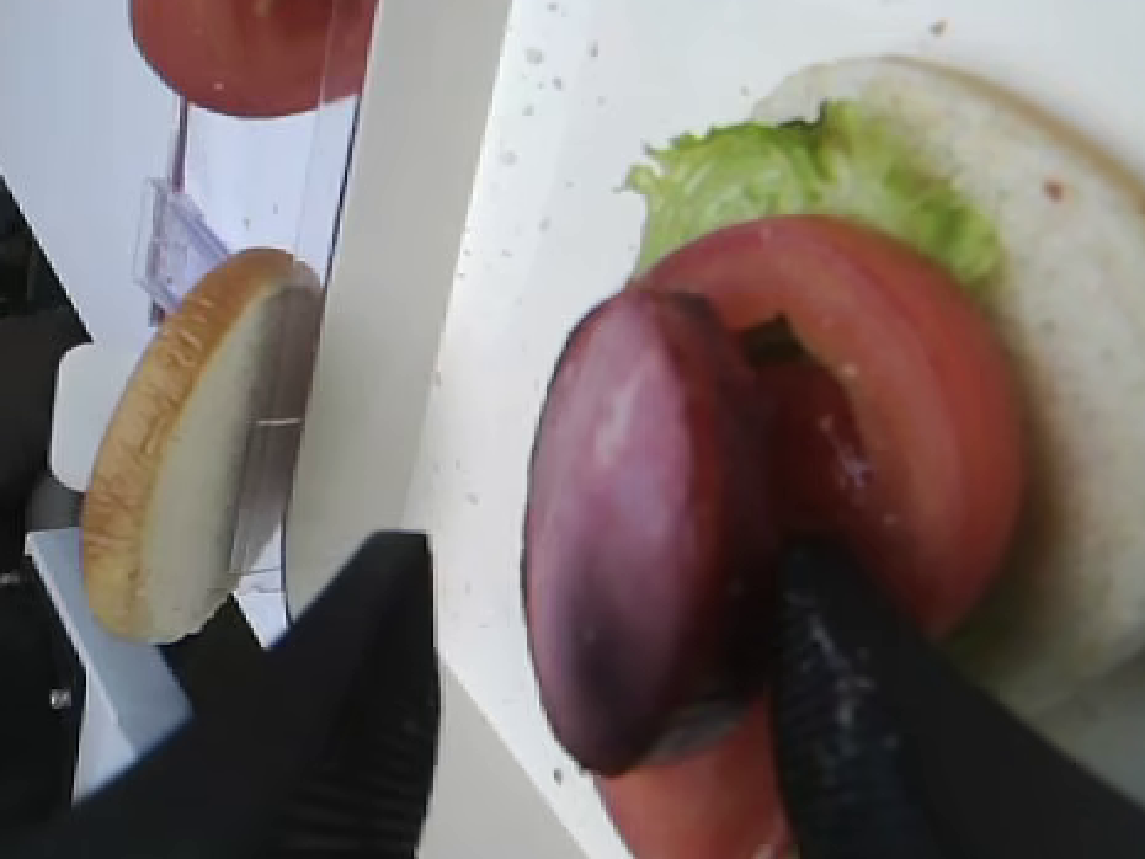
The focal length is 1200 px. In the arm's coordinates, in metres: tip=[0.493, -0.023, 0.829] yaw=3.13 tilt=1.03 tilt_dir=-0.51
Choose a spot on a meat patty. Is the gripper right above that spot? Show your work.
Meat patty: at (651, 530)
Going straight down, the gripper lands at: (607, 627)
Offset right in the image ≈ 0.008 m
Offset up in the image ≈ 0.010 m
Image right, in the arm's axes = (cos(yaw), sin(yaw)) = (cos(3.13), sin(3.13)) = (-1.000, 0.012)
Image up, in the arm's axes = (-sin(yaw), cos(yaw)) = (-0.012, -1.000)
Move = offset right × image right + offset up × image up = 0.008 × (-1.000, 0.012) + 0.010 × (-0.012, -1.000) = (-0.008, -0.010) m
Goal = tip + move = (0.493, -0.023) + (-0.008, -0.010) = (0.485, -0.033) m
Distance to move = √((-0.008)² + (-0.010)²) = 0.013 m
Lined up (within 0.02 m)? 0.013 < 0.02, so yes
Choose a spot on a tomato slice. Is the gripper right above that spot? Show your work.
Tomato slice: at (897, 409)
Going straight down, the gripper lands at: (607, 627)
Offset right in the image ≈ 0.017 m
Offset up in the image ≈ 0.021 m
Image right, in the arm's axes = (cos(yaw), sin(yaw)) = (cos(3.13), sin(3.13)) = (-1.000, 0.012)
Image up, in the arm's axes = (-sin(yaw), cos(yaw)) = (-0.012, -1.000)
Move = offset right × image right + offset up × image up = 0.017 × (-1.000, 0.012) + 0.021 × (-0.012, -1.000) = (-0.017, -0.021) m
Goal = tip + move = (0.493, -0.023) + (-0.017, -0.021) = (0.476, -0.044) m
Distance to move = √((-0.017)² + (-0.021)²) = 0.027 m
Lined up (within 0.02 m)? 0.027 ≥ 0.02, so no
